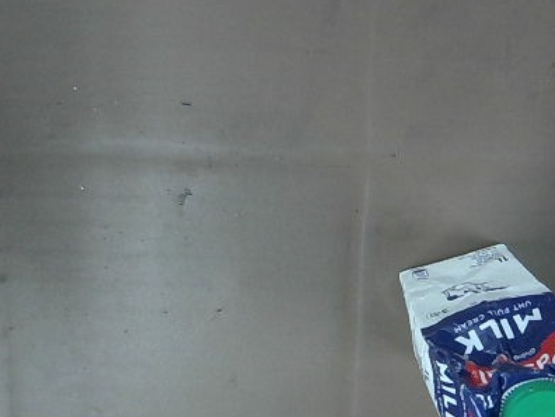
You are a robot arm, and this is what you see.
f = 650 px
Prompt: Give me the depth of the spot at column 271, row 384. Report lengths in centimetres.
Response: 46.3 centimetres.

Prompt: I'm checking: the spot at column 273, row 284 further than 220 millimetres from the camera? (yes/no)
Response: Yes.

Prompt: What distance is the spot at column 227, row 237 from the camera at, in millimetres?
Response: 448 millimetres.

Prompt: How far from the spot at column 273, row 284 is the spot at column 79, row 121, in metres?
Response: 0.169 metres.

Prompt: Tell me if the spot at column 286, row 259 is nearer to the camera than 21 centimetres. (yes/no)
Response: No.

